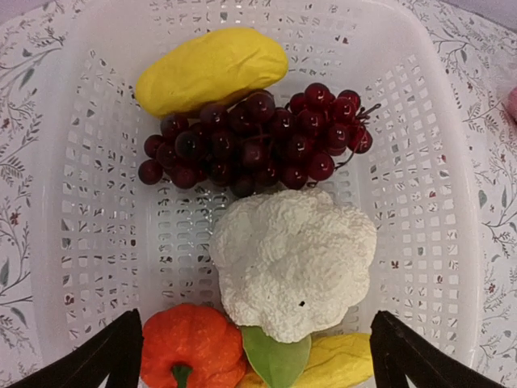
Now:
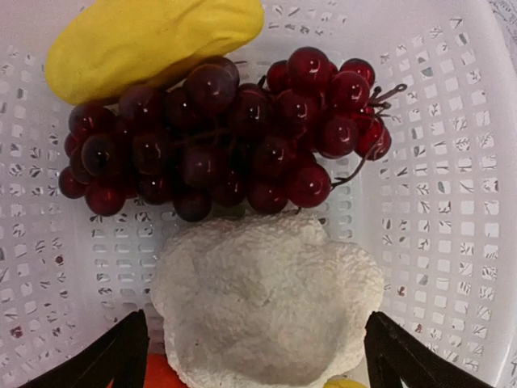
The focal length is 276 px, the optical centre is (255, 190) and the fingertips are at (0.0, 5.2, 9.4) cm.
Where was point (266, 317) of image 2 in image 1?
[300, 241]
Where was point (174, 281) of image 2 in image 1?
[235, 229]
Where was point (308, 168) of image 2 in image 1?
[320, 154]
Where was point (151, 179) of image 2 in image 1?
[219, 163]
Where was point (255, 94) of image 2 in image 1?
[286, 111]
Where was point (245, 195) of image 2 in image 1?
[279, 177]
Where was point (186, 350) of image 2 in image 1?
[244, 272]
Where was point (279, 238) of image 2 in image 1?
[304, 195]
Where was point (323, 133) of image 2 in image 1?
[328, 134]
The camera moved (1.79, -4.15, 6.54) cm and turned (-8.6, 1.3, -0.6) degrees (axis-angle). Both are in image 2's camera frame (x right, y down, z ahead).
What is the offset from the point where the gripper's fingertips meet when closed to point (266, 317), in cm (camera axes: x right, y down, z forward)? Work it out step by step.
Match in image 1: (300, 241)
Lens distortion: small
Without the rotation = (300, 241) rotated by (8.6, -1.3, 0.6) degrees = (293, 199)
Parallax in y = 199 − 317 = -118 px
Pixels from centre = 199 − 190 = 9 px
Depth = (focal length × move down − pixels from centre × move ahead) ÷ parallax = (276 × (-4.15) − 9 × 6.54) ÷ (-118) = (-1145.4 − 58.86) ÷ (-118) = -1204.26 ÷ (-118) = 10.2 cm
Right of the camera ≈ 0.4 cm
Down from the camera ≈ 5.1 cm
Offset = (right, down, depth) − fingertips = (0.4, 5.1, 10.2) − (0.0, 5.2, 9.4) = (0.4, -0.1, 0.8) cm
Between the fingers? maybe
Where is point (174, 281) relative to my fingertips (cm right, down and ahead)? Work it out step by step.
Match in image 1: (235, 229)
Lens distortion: small
Without the rotation = (235, 229) rotated by (8.6, -1.3, 0.6) degrees = (229, 187)
Parallax in y = 187 − 281 = -94 px
Pixels from centre = 187 − 190 = -3 px
Depth = (focal length × move down − pixels from centre × move ahead) ÷ parallax = (276 × (-4.15) − (-3) × 6.54) ÷ (-94) = (-1145.4 − (-19.62)) ÷ (-94) = -1125.78 ÷ (-94) = 12.0 cm
Right of the camera ≈ -3.8 cm
Down from the camera ≈ 4.3 cm
Offset = (right, down, depth) − fingertips = (-3.8, 4.3, 12.0) − (0.0, 5.2, 9.4) = (-3.8, -0.9, 2.6) cm
Between the fingers? no
